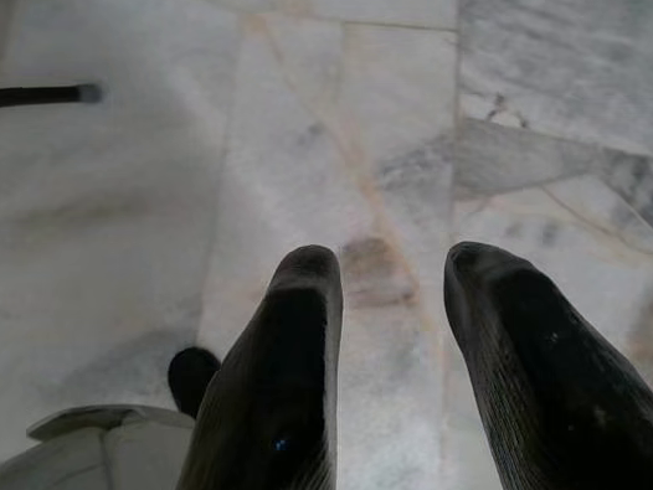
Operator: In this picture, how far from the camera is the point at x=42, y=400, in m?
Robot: The distance between the lens and the point at x=42, y=400 is 0.658 meters.
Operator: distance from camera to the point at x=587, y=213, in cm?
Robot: Measured from the camera, the point at x=587, y=213 is 71.5 centimeters away.
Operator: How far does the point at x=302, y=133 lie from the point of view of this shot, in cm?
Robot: The point at x=302, y=133 lies at roughly 71.5 centimeters from the camera.
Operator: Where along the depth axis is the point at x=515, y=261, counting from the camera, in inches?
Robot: The point at x=515, y=261 is at a depth of 3.3 inches.
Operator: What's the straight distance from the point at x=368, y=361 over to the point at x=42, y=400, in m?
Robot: The point at x=368, y=361 and the point at x=42, y=400 sit about 0.422 meters from each other.
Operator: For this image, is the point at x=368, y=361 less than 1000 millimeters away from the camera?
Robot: yes
